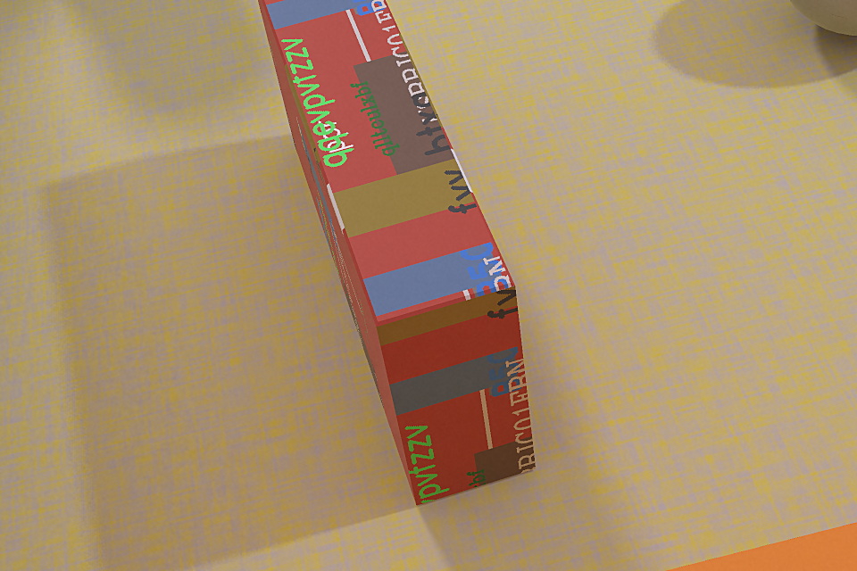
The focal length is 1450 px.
Measured from the camera, the box at (405, 244) is 386 mm away.
From the viewpoint of this photo, pixel (752, 534) is 410 mm away.
In this image, the depth of pixel (301, 49) is roughly 447 mm.
The range from the camera to pixel (487, 327) is 381 mm.
